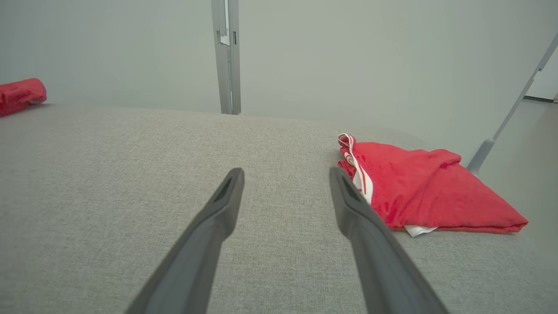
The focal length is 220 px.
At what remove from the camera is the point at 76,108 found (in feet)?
1.463

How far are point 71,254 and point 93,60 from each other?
0.794 m

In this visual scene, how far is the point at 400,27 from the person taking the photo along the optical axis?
0.626 m

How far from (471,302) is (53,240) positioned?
15.27 inches

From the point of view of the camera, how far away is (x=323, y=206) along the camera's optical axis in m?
0.252

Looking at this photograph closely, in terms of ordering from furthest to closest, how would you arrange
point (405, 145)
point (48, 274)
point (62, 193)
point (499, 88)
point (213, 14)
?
point (499, 88) → point (213, 14) → point (405, 145) → point (62, 193) → point (48, 274)

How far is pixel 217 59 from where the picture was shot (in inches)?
27.30

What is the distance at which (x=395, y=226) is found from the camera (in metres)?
0.222

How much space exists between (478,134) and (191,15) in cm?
108.2

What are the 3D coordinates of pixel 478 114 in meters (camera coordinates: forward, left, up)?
(0.747, -0.719, 0.148)

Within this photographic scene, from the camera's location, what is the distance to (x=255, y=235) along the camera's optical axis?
8.47 inches

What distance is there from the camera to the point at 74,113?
418 mm

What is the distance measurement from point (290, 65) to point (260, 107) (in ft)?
0.582

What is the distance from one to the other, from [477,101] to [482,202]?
0.684m

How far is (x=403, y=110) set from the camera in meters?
0.756

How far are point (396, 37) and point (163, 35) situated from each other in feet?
2.351

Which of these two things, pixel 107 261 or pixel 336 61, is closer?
pixel 107 261

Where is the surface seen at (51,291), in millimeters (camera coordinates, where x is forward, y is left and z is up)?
(162, 184, -110)

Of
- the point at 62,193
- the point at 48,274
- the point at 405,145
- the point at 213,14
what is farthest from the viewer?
the point at 213,14

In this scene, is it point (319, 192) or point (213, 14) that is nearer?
point (319, 192)

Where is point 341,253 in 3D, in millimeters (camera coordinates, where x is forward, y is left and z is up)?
(208, -62, -94)

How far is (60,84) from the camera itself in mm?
749

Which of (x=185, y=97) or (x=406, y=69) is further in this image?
(x=185, y=97)
